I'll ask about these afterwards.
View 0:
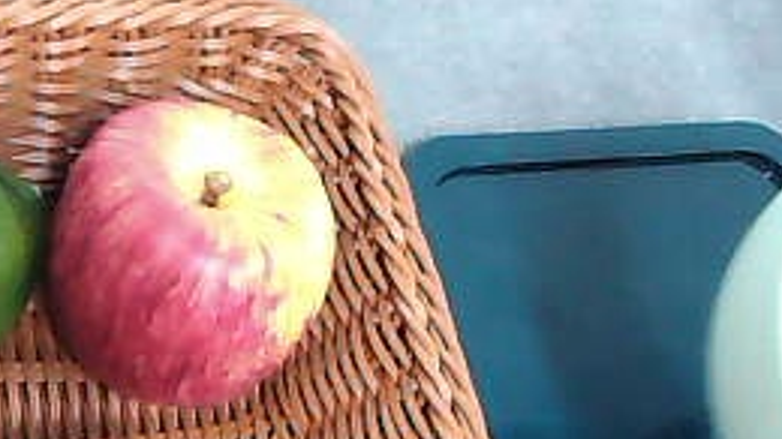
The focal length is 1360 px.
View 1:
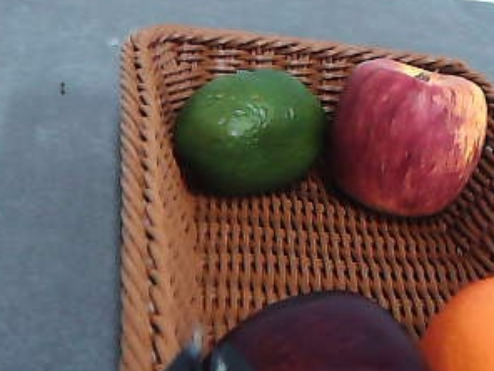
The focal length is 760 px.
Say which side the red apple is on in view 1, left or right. Right
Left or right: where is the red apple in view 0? Left
